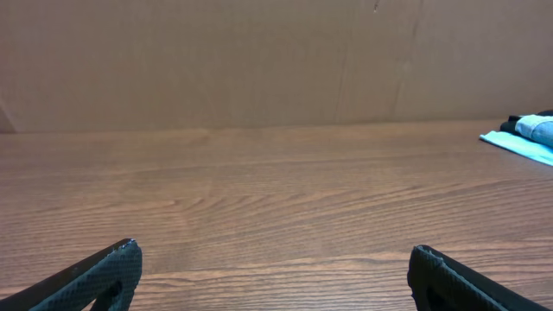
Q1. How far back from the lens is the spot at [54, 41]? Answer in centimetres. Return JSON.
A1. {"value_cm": 48.0}

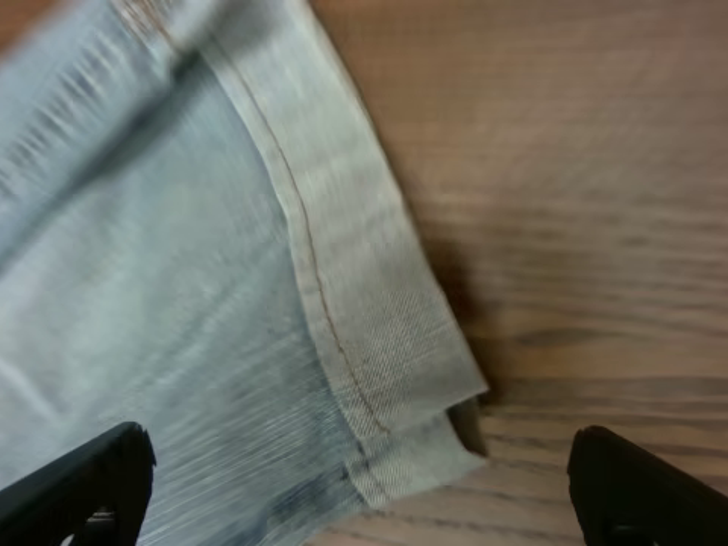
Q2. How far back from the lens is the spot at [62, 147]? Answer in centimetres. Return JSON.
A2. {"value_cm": 19.4}

